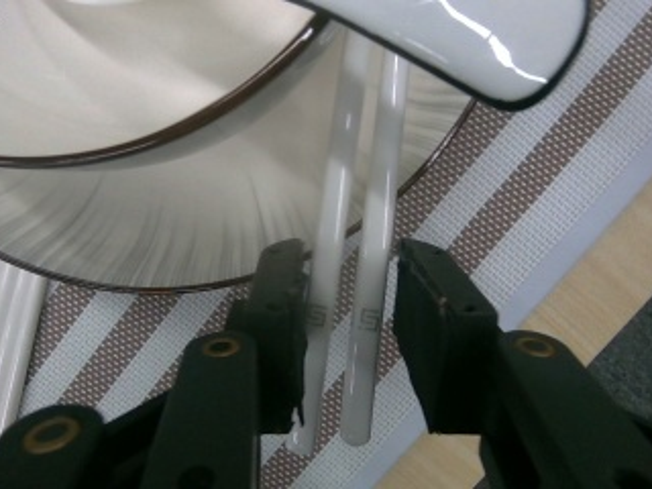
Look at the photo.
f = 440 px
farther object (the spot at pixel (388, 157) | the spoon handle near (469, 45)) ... the spot at pixel (388, 157)
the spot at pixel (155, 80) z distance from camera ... 12.3 centimeters
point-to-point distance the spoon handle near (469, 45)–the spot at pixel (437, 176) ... 8.9 centimeters
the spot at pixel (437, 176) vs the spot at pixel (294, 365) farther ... the spot at pixel (437, 176)
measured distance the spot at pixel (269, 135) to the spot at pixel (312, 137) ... 1.3 centimeters
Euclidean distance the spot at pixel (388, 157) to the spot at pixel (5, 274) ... 12.6 centimeters
